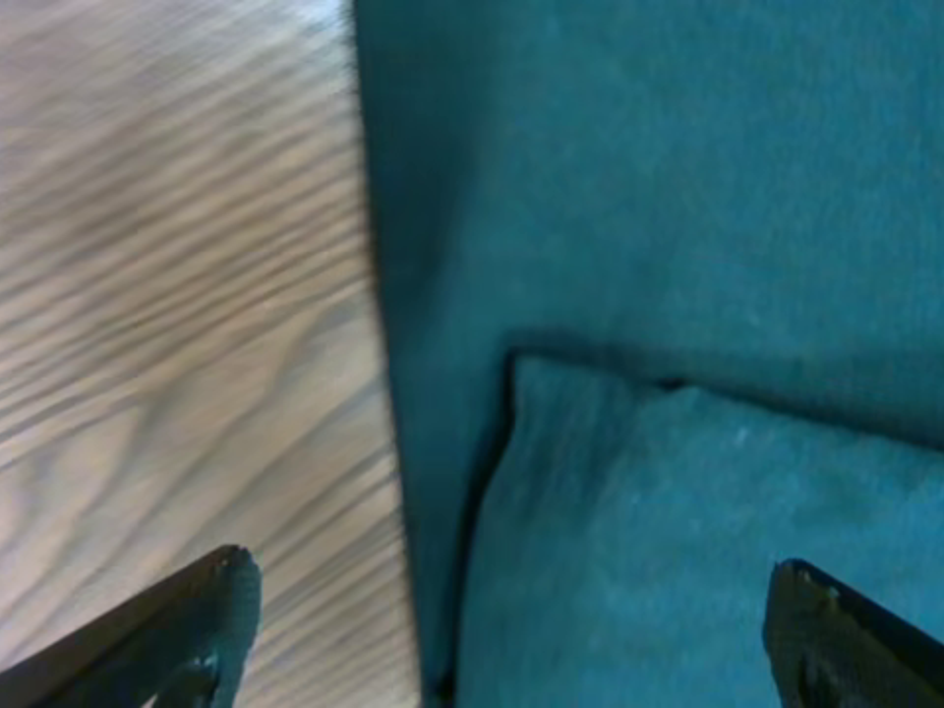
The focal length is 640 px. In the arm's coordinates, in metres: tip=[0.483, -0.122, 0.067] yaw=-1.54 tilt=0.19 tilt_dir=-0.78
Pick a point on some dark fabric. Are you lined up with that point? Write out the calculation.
Dark fabric: pixel (783, 203)
Going straight down, the gripper lands at: (475, 392)
Gap right in the image ≈ 0.077 m
Gap up in the image ≈ 0.048 m
Image right, in the arm's axes = (cos(yaw), sin(yaw)) = (cos(-1.54), sin(-1.54)) = (0.031, -1.000)
Image up, in the arm's axes = (-sin(yaw), cos(yaw)) = (1.000, 0.031)
Move = gap right × image right + gap up × image up = 0.077 × (0.031, -1.000) + 0.048 × (1.000, 0.031) = (0.050, -0.076) m
Target = tip + move = (0.483, -0.122) + (0.050, -0.076) = (0.533, -0.198) m
Length of the move = √(0.050² + (-0.076)²) = 0.091 m
Lined up (within 0.02 m)? 0.091 ≥ 0.02, so no
